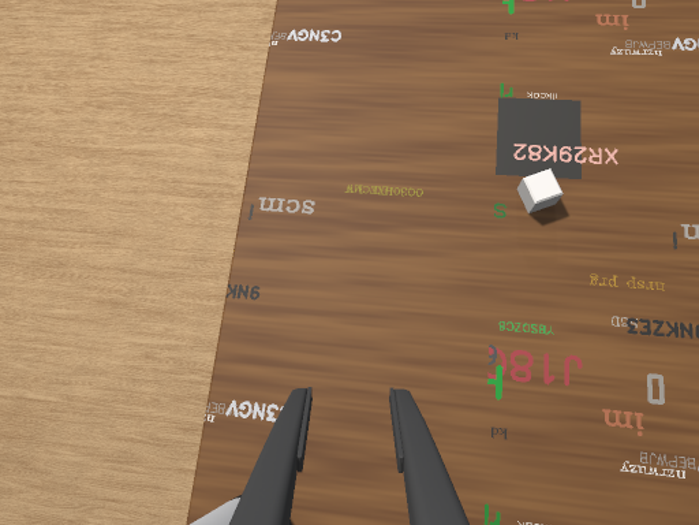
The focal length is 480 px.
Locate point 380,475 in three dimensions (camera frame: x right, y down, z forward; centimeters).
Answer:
(1.8, 12.2, 27.5)

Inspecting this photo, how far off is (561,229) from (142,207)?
1196 millimetres

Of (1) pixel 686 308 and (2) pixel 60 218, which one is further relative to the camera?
(2) pixel 60 218

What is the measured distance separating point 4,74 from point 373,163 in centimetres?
159.6

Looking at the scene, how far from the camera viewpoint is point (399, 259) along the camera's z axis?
30.8 cm

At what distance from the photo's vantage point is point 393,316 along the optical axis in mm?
299

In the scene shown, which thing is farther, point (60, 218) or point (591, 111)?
point (60, 218)

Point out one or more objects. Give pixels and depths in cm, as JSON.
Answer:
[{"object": "cube", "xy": [539, 190], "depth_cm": 29.2}]

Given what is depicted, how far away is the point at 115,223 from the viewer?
1.276 metres

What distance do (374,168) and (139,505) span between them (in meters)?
1.082

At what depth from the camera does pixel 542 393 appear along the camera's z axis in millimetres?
278

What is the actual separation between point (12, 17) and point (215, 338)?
1214 millimetres

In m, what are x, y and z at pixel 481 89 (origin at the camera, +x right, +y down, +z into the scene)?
(0.091, -0.119, 0.335)

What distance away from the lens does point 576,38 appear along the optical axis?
0.338 metres

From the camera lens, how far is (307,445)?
28.3 cm

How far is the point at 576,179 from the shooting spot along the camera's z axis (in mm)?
310

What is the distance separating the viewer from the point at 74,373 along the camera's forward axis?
1.177m
